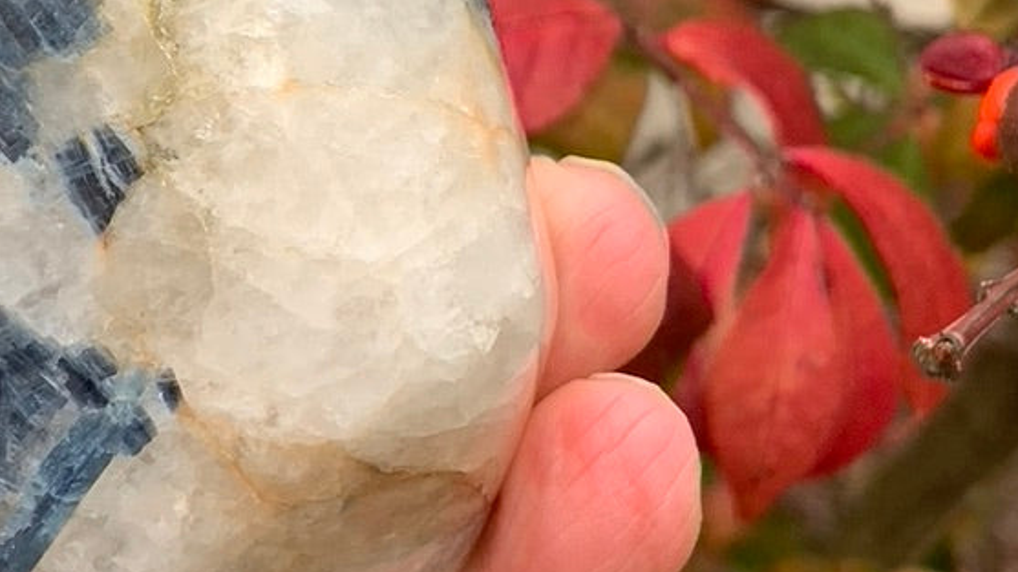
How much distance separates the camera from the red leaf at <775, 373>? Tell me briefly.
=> 9.0 inches, roughly.
